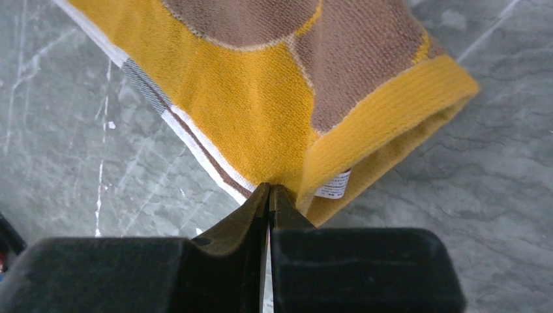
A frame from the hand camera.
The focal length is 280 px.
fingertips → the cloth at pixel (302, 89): 55 mm
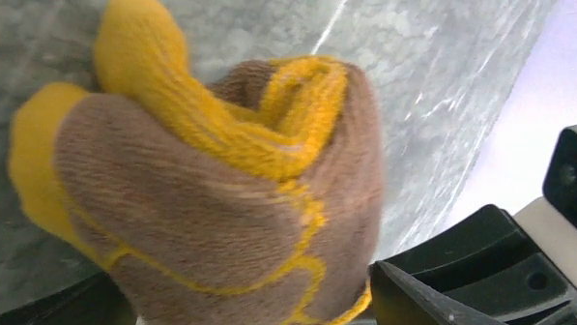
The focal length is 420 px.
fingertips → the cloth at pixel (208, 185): 73 mm
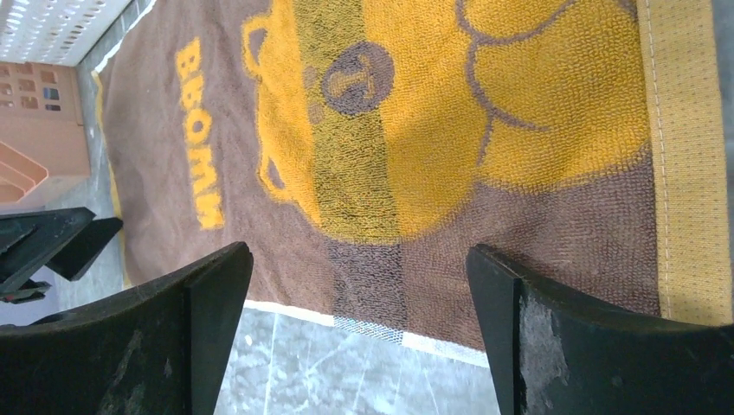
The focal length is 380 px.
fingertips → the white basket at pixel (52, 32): 428 mm
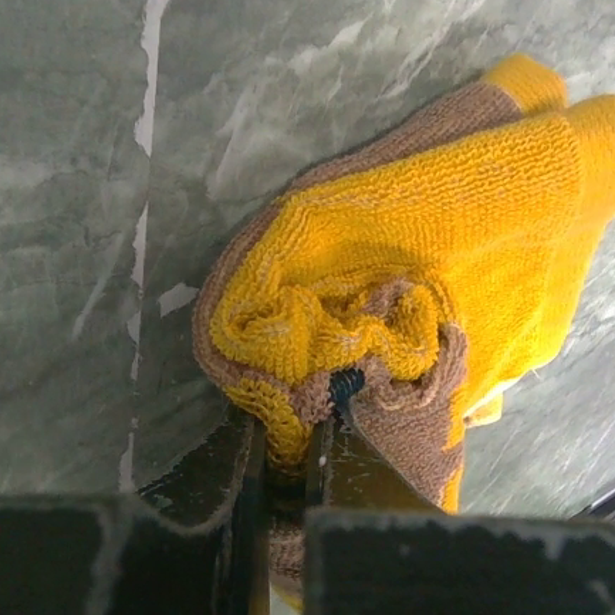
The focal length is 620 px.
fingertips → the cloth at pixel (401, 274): 37 mm
